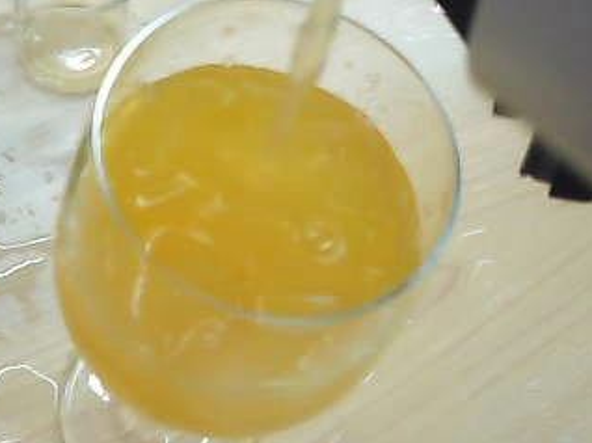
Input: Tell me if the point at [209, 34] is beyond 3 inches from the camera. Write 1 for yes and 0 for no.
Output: 1
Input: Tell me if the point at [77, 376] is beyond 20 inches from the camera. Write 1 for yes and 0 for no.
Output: 0
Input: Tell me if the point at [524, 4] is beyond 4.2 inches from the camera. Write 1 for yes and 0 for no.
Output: 0
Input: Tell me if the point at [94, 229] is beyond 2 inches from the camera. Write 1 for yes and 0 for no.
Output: 1
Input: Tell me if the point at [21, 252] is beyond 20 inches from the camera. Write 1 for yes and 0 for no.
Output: 0
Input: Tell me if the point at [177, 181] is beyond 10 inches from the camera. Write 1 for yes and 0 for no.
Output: 0
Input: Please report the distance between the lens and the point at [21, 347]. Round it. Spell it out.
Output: twelve inches
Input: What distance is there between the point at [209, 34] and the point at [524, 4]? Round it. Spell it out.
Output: four inches
